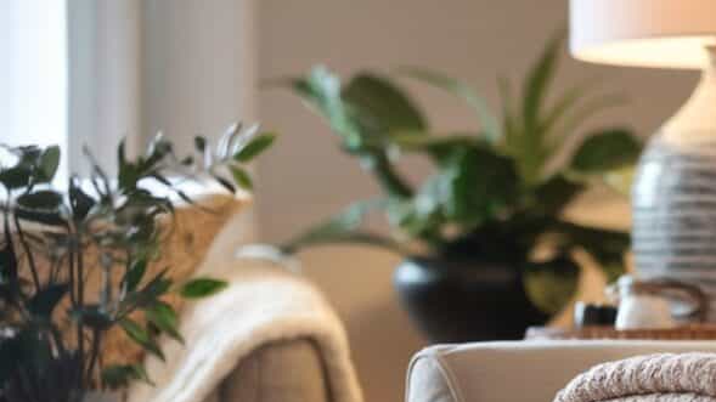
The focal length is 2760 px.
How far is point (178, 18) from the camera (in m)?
5.500
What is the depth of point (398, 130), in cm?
548.0
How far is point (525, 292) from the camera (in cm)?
531.1
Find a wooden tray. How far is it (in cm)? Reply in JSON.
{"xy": [691, 332], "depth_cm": 418.1}
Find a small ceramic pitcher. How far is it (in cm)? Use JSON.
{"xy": [658, 303], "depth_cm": 423.5}
